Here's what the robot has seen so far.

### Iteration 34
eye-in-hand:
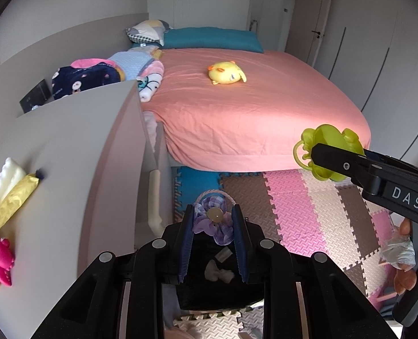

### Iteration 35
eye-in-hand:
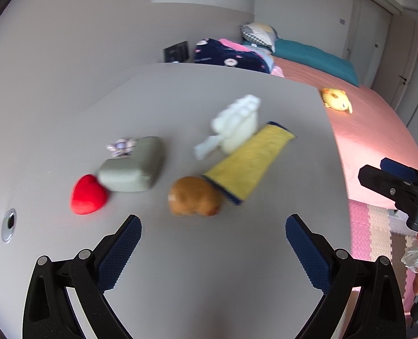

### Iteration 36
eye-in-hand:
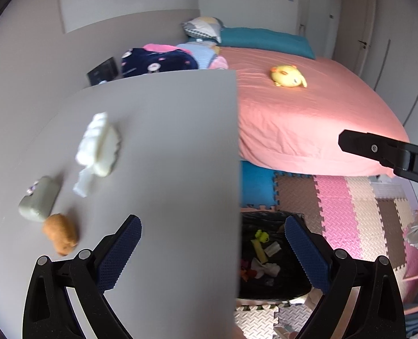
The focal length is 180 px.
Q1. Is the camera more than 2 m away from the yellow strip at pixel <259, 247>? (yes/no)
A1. no

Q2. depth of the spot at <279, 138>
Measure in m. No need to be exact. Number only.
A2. 0.83

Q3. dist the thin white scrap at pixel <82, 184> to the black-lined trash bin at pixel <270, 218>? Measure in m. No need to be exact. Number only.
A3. 0.70

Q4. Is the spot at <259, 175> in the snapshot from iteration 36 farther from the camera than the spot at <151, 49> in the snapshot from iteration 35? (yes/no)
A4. yes

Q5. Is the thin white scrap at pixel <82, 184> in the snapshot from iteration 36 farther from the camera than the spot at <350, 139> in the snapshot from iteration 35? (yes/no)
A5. no

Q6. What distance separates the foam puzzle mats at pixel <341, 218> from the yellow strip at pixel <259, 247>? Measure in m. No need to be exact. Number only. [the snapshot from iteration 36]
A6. 0.58

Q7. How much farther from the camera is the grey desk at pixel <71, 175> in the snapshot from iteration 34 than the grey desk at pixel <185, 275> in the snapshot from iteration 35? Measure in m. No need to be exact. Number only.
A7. 0.04

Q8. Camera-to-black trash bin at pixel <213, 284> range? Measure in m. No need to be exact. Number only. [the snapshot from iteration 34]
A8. 0.67

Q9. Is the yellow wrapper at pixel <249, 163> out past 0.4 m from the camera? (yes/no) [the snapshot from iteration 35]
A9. no

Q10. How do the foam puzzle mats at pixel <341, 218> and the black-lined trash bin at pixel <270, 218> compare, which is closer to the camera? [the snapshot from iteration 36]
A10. black-lined trash bin

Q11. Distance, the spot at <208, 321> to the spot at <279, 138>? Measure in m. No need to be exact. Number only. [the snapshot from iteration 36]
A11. 0.86

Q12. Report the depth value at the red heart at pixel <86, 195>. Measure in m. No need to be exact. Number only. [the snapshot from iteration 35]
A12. 0.15

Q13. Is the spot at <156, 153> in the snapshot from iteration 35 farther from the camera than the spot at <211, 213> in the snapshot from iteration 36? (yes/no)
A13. yes

